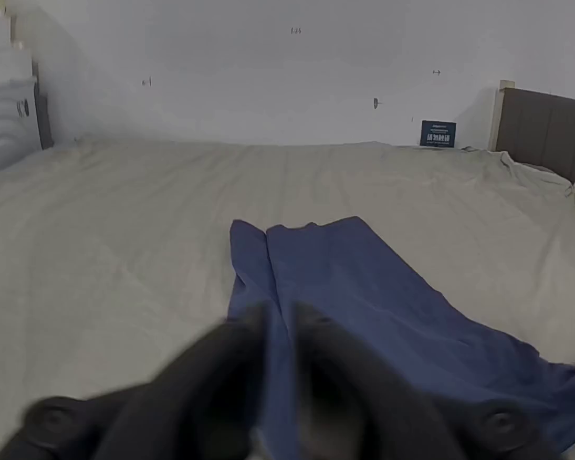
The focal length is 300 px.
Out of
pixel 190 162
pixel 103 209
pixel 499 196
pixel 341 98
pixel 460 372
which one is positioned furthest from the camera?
pixel 341 98

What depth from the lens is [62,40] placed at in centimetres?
94.0

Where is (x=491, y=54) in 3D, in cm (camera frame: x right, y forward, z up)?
(93.9, 96.7, 73.4)

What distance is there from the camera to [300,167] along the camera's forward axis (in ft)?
2.812

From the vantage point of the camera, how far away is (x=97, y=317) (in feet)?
1.065

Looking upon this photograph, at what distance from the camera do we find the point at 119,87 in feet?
3.524

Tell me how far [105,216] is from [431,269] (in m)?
0.615

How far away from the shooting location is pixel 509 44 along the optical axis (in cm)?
93.1

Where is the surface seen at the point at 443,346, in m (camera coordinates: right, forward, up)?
(0.180, 0.307, -0.144)

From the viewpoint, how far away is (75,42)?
951mm

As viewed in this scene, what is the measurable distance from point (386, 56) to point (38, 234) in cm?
127.3

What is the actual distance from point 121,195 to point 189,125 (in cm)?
64.6

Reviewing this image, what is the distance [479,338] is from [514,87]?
4.057ft

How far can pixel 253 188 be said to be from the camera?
2.322ft

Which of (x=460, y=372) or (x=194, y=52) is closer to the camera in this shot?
(x=460, y=372)

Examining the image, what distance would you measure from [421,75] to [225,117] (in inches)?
33.49

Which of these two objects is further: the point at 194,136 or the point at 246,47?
the point at 194,136

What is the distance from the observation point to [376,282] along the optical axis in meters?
0.418

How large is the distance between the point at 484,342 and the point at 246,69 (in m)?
1.151

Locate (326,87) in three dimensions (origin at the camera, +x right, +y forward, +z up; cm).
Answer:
(15.9, 108.2, 56.0)

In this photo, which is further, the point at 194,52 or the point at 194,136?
the point at 194,136

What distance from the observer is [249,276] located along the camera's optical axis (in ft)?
1.367

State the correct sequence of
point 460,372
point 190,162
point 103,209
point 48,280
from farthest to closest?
point 190,162, point 103,209, point 48,280, point 460,372
